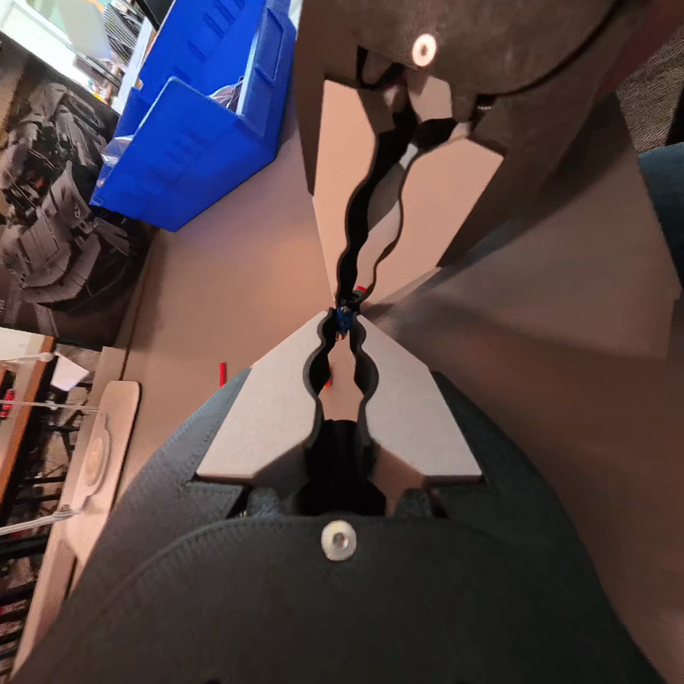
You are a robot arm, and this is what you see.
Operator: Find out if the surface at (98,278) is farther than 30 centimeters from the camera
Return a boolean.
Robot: True
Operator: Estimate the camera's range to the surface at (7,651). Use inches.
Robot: Approximately 108.7 inches.
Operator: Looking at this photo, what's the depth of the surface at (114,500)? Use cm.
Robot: Approximately 35.3 centimeters.
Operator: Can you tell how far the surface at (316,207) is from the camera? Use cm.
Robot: Approximately 12.8 centimeters.
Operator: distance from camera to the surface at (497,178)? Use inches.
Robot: Approximately 3.5 inches.
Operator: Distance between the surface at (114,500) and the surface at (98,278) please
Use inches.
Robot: Approximately 14.2 inches.
